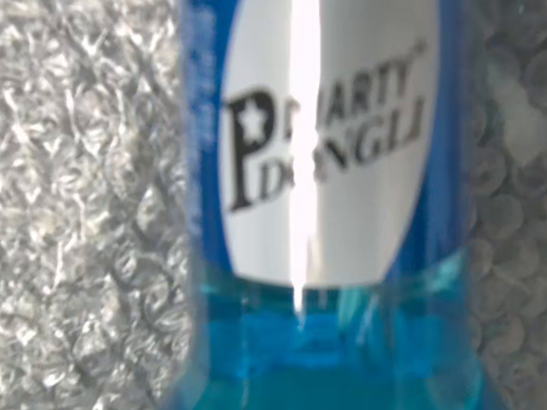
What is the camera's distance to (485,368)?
13.0 centimetres

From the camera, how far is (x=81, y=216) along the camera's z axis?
11.9 cm

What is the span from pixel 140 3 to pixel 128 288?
2.19 inches

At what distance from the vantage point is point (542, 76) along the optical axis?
0.114m

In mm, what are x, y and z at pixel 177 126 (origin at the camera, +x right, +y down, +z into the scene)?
(-19, -15, 115)

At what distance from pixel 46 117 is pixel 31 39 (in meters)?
0.014

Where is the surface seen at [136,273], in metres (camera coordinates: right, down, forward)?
(-0.030, 0.015, 0.122)

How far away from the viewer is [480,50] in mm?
112

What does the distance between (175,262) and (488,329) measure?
0.257 feet

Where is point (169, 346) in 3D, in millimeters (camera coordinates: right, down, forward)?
(-24, 31, 127)

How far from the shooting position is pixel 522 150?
11.7 centimetres

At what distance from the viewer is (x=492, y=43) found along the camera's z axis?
11.2 cm

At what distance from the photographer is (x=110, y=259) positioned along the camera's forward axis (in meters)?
0.121

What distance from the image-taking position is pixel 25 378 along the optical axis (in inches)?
5.02

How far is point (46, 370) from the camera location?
127 mm

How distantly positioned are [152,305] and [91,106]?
0.042 m

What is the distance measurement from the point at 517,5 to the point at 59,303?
11.6cm

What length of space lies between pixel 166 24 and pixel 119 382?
76 millimetres
